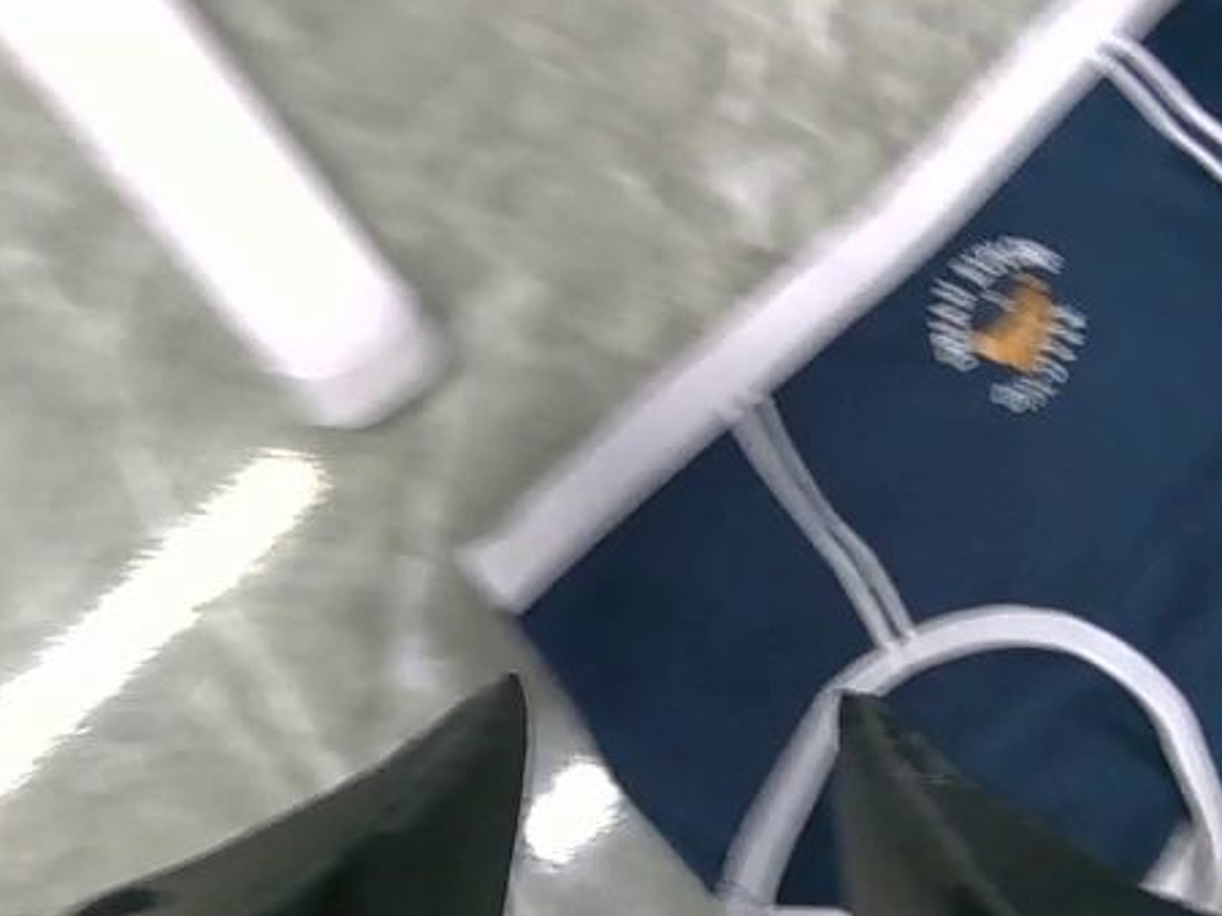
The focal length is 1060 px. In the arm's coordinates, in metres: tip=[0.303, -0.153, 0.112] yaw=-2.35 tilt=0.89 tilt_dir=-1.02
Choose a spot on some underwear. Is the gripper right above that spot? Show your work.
Underwear: pixel (1090, 462)
Going straight down, the gripper lands at: (577, 649)
Error right in the image ≈ 0.133 m
Error up in the image ≈ 0.047 m
Image right, in the arm's axes = (cos(yaw), sin(yaw)) = (cos(-2.35), sin(-2.35)) = (-0.703, -0.711)
Image up, in the arm's axes = (-sin(yaw), cos(yaw)) = (0.711, -0.703)
Move = error right × image right + error up × image up = 0.133 × (-0.703, -0.711) + 0.047 × (0.711, -0.703) = (-0.060, -0.128) m
Goal = tip + move = (0.303, -0.153) + (-0.060, -0.128) = (0.243, -0.281) m
Distance to move = √((-0.060)² + (-0.128)²) = 0.141 m
Lined up (within 0.02 m)? 0.141 ≥ 0.02, so no
